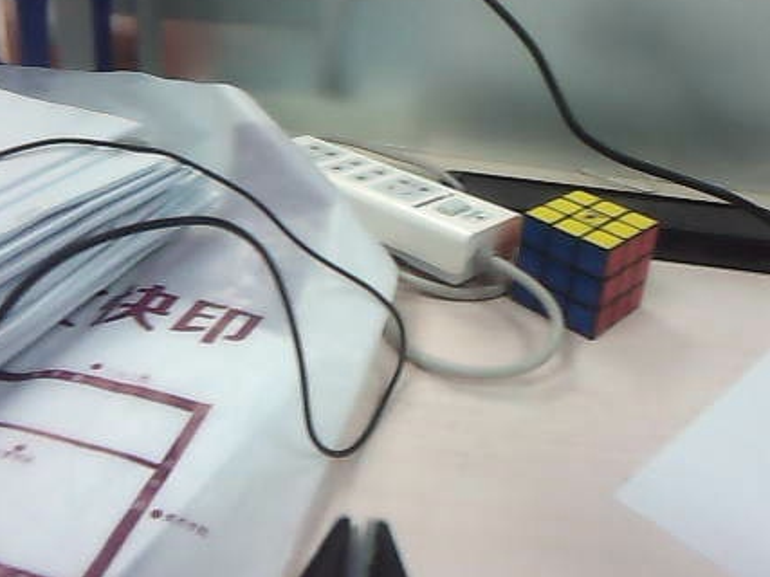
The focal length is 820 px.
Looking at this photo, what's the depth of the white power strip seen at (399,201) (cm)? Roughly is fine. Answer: around 50cm
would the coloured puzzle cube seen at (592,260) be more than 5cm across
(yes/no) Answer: yes
